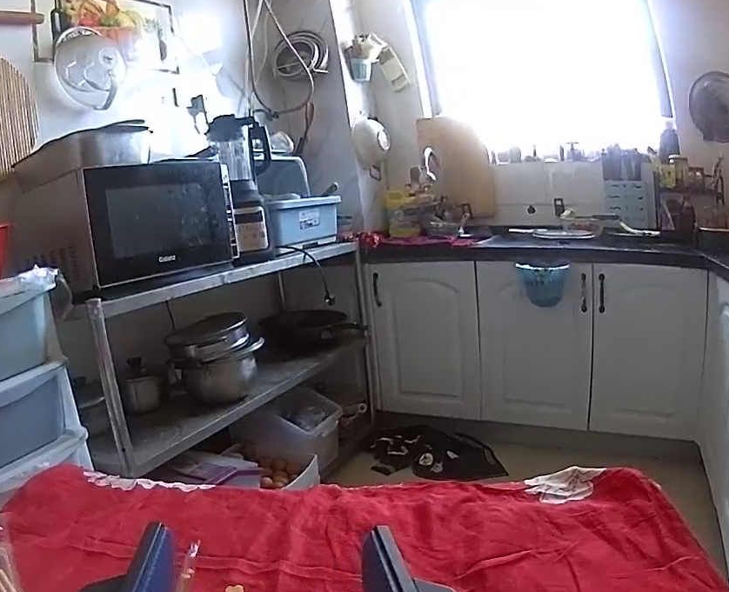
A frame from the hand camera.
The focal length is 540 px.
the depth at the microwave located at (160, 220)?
Roughly 1.11 meters

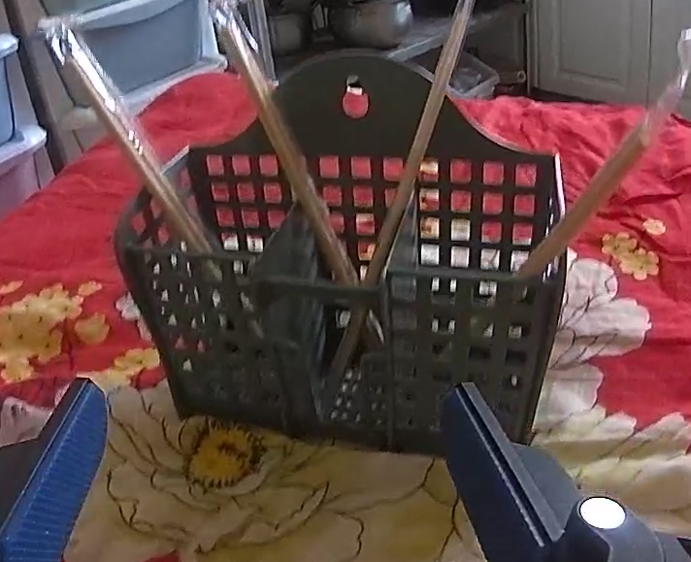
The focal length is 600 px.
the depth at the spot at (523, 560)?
Roughly 0.08 meters

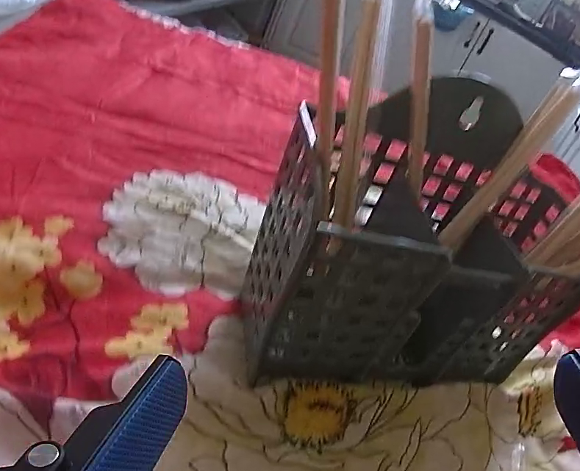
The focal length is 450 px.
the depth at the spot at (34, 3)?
Roughly 0.66 meters

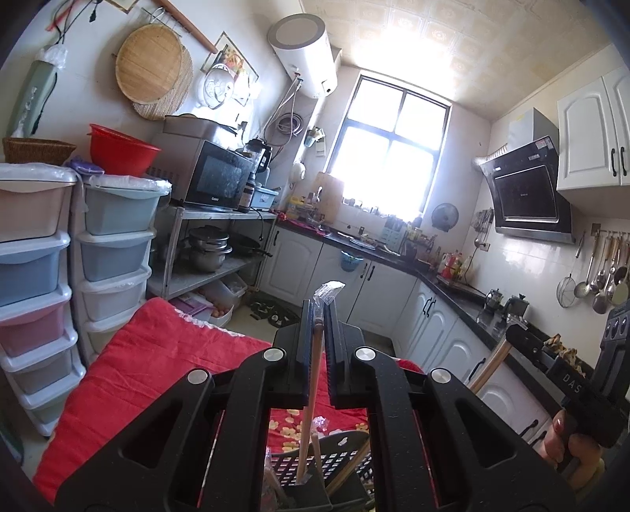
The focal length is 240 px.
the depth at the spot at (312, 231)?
Roughly 1.91 meters

